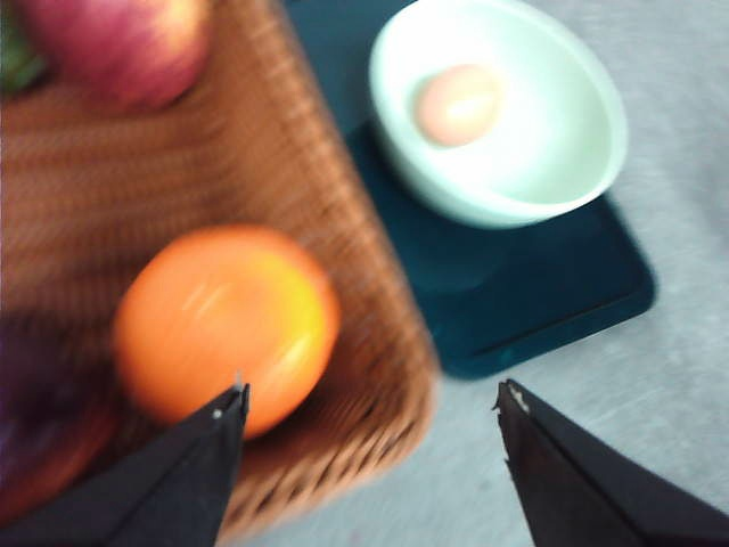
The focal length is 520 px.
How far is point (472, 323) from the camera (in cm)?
28.2
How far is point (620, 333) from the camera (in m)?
0.313
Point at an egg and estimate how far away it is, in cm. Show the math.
Location: (459, 103)
Opposite edges: (440, 73), (478, 137)
Apparent size = sqrt((478 - 440)^2 + (137 - 73)^2) = 74 px
Actual size ≈ 4.4 cm
Depth = focal length * actual size / apparent size = 520 * 4.4 / 74 = 30.9 cm
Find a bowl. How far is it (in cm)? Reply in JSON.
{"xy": [553, 150], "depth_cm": 31.6}
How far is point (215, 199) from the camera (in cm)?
25.5
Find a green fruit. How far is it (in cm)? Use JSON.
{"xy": [21, 65], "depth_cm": 21.9}
